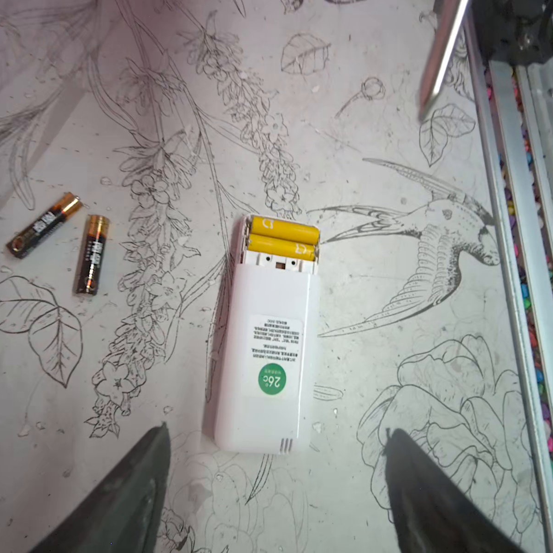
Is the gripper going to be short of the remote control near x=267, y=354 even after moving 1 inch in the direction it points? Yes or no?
Yes
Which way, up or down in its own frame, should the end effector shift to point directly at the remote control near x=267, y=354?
Down
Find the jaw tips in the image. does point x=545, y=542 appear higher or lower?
Lower
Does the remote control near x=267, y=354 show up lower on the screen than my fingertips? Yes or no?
No
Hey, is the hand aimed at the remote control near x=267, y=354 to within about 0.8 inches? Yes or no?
No
